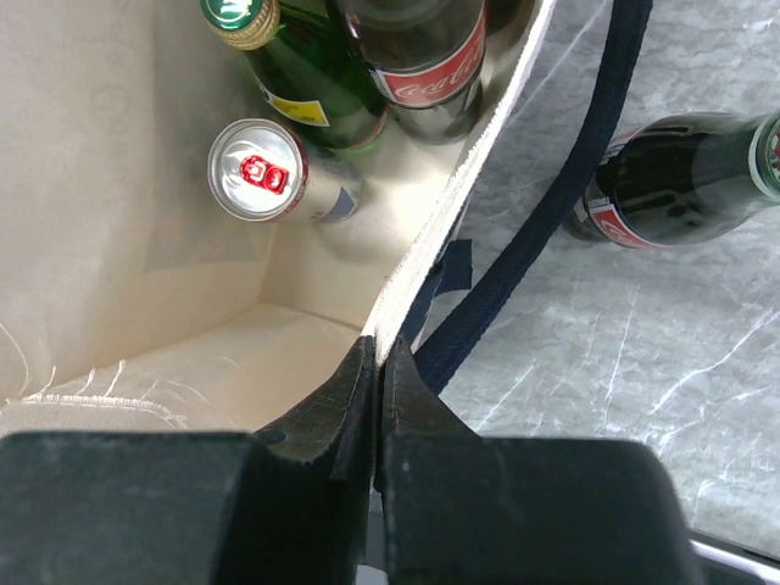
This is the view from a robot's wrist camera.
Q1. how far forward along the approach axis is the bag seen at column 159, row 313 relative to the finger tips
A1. 72 millimetres

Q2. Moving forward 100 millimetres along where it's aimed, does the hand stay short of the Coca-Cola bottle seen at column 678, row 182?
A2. No

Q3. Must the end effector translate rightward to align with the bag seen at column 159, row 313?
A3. No

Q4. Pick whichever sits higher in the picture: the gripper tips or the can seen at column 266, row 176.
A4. The can seen at column 266, row 176

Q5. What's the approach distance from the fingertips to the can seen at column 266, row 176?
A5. 117 millimetres

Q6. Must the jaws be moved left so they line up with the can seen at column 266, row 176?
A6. Yes

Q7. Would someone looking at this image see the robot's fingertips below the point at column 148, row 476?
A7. No

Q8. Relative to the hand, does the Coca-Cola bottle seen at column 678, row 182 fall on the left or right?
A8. Right

